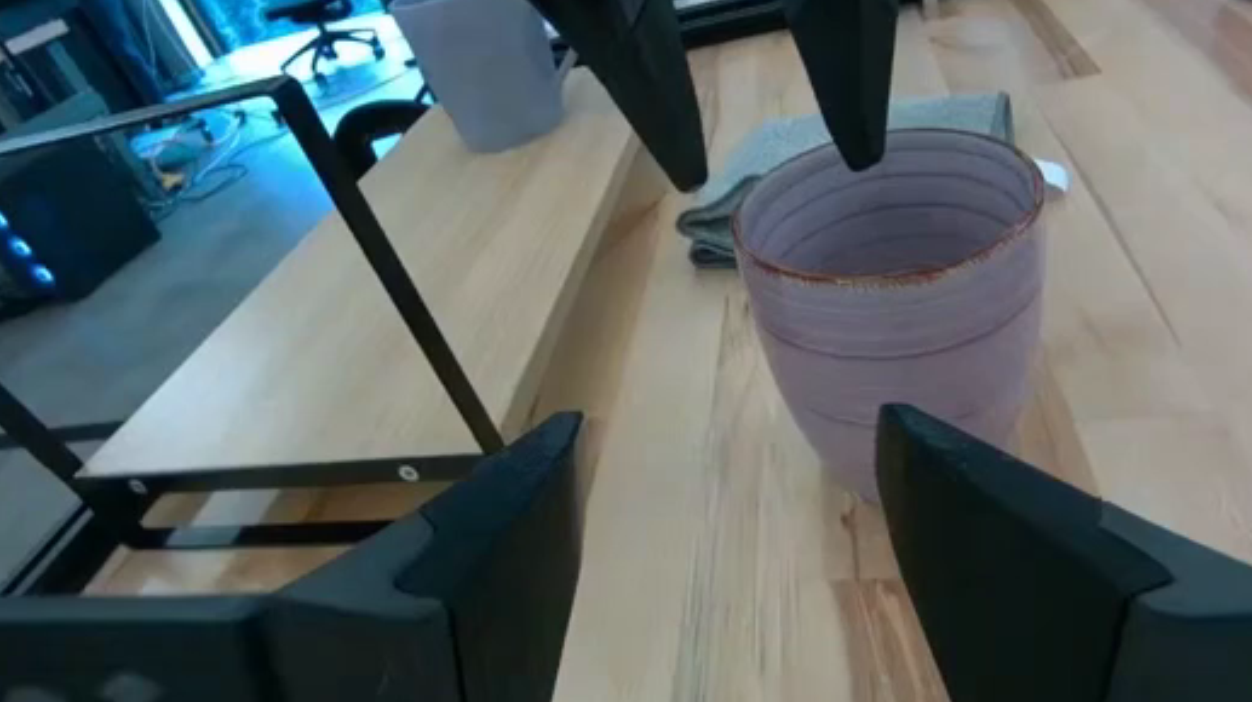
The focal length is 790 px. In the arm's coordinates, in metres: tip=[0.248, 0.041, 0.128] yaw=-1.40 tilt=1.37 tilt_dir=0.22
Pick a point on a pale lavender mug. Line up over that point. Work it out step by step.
Pale lavender mug: pixel (892, 252)
Where the gripper would land: below the picture
Error right in the picture ≈ 0.056 m
Error up in the picture ≈ 0.160 m
Picture right, in the arm's axes = (cos(yaw), sin(yaw)) = (cos(-1.40), sin(-1.40)) = (0.170, -0.985)
Picture up, in the arm's axes = (-sin(yaw), cos(yaw)) = (0.985, 0.170)
Move = error right · picture right + error up · picture up = 0.056 · (0.170, -0.985) + 0.160 · (0.985, 0.170) = (0.167, -0.028) m
Target = tip + move = (0.248, 0.041) + (0.167, -0.028) = (0.415, 0.013) m
Length of the move = √(0.167² + (-0.028)²) = 0.169 m
Lined up already (within 0.02 m)? 0.169 ≥ 0.02, so no
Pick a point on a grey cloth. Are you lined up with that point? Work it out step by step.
Grey cloth: pixel (972, 107)
Where the gripper would land: below the picture
Error right in the picture ≈ 0.144 m
Error up in the picture ≈ 0.347 m
Picture right, in the arm's axes = (cos(yaw), sin(yaw)) = (cos(-1.40), sin(-1.40)) = (0.170, -0.985)
Picture up, in the arm's axes = (-sin(yaw), cos(yaw)) = (0.985, 0.170)
Move = error right · picture right + error up · picture up = 0.144 · (0.170, -0.985) + 0.347 · (0.985, 0.170) = (0.366, -0.083) m
Target = tip + move = (0.248, 0.041) + (0.366, -0.083) = (0.614, -0.042) m
Length of the move = √(0.366² + (-0.083)²) = 0.375 m
Lined up (within 0.02 m)? 0.375 ≥ 0.02, so no
